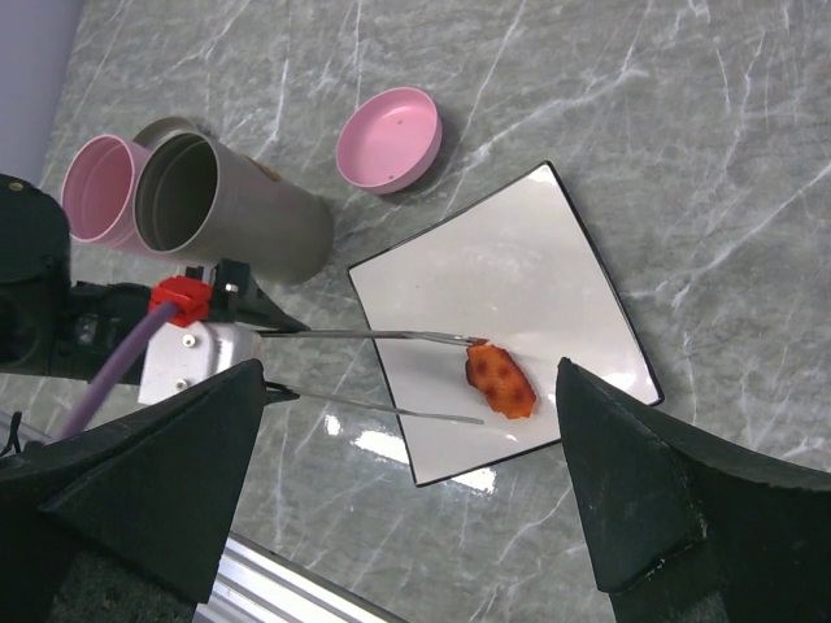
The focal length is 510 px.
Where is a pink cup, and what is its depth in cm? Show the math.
Location: (101, 175)
Endpoints: (105, 135), (107, 245)
Size in the image = sqrt((107 - 105)^2 + (245 - 135)^2) = 110 px
Real size: about 10.7 cm
Distance from the camera = focal length * real size / size in the image = 510 * 10.7 / 110 = 49.6 cm
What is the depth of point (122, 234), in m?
0.464
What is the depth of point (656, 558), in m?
0.083
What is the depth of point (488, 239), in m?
0.450
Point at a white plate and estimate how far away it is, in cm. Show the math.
Location: (509, 273)
Endpoints: (383, 365), (608, 280)
Size in the image = sqrt((608 - 383)^2 + (365 - 280)^2) = 241 px
Real size: about 21.0 cm
Distance from the camera = focal length * real size / size in the image = 510 * 21.0 / 241 = 44.4 cm
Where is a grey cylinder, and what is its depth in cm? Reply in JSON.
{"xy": [203, 230], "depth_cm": 40.3}
